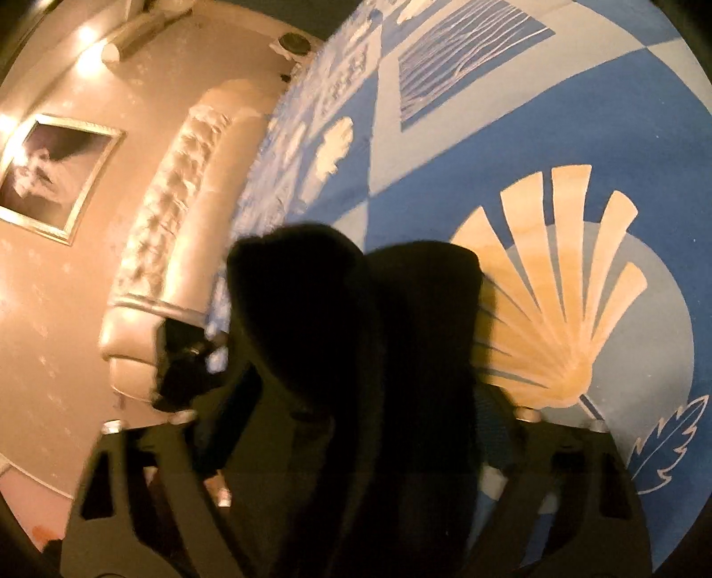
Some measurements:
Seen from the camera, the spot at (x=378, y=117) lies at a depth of 236 mm.
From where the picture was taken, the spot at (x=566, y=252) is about 79 mm away.
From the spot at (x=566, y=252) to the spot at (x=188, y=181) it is 1581 mm.
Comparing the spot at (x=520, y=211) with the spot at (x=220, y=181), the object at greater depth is the spot at (x=220, y=181).
